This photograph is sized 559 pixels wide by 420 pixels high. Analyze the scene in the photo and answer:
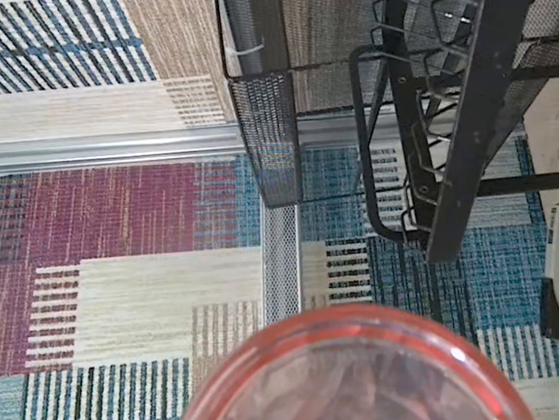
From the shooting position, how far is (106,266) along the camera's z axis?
0.86 metres

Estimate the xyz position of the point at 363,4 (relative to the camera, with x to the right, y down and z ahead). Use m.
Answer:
(0.099, -0.219, 0.645)

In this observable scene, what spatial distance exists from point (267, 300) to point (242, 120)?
0.33m

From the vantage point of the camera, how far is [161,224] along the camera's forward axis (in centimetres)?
88.0

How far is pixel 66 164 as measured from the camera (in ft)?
2.99

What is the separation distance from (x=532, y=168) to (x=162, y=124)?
0.56 metres

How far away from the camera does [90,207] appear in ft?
2.94

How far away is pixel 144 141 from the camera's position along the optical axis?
89.5cm

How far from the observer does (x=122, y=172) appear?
0.91 meters

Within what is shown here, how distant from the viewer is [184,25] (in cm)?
66.9

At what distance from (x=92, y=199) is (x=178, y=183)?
0.12m

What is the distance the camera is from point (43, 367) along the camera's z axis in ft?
2.71

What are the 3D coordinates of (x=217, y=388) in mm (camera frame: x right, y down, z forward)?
(-10, 28, 102)

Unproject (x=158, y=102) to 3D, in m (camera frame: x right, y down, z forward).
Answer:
(-0.159, -0.138, 0.817)

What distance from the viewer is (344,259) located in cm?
84.1

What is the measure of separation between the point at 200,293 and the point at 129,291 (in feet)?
0.32
